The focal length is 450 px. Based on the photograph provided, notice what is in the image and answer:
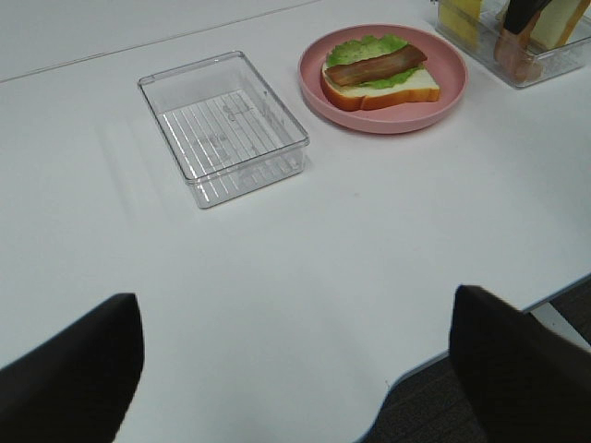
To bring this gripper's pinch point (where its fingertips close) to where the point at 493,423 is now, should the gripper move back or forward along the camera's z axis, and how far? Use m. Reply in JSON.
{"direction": "back", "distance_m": 0.020}

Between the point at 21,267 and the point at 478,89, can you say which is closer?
the point at 21,267

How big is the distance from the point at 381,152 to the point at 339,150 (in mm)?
48

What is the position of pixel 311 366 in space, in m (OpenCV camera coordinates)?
(0.014, 0.130, 0.358)

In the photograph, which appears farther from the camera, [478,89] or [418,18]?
[418,18]

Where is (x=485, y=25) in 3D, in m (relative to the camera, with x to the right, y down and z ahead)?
(0.247, -0.228, 0.594)

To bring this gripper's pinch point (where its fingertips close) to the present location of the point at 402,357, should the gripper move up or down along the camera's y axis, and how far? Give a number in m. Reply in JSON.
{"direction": "down", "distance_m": 0.092}

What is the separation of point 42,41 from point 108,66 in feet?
0.444

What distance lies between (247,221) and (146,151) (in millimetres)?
162

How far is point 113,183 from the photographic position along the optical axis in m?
0.493

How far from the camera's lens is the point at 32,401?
7.3 centimetres

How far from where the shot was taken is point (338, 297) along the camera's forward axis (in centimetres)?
39.8

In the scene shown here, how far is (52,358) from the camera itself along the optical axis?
85 mm

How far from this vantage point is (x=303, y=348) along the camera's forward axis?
369 mm

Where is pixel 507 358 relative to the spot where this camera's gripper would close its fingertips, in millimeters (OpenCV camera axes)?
(44, 0, -27)

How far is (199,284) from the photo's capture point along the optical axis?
40.9 cm

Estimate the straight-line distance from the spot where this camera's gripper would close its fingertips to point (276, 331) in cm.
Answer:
26.9

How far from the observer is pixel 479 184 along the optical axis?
48.3 centimetres

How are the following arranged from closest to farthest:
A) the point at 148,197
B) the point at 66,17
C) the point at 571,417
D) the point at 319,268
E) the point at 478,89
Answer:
the point at 571,417, the point at 319,268, the point at 148,197, the point at 478,89, the point at 66,17

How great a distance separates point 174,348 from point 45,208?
21.8cm

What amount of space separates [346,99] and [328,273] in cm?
23.5

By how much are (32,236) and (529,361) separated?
1.536 ft

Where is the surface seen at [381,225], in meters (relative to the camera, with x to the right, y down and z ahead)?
(0.087, 0.024, 0.449)

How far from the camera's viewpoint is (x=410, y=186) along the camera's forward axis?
482 mm

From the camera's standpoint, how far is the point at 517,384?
9.0cm

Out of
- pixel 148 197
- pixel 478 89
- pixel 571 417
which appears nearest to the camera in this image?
pixel 571 417
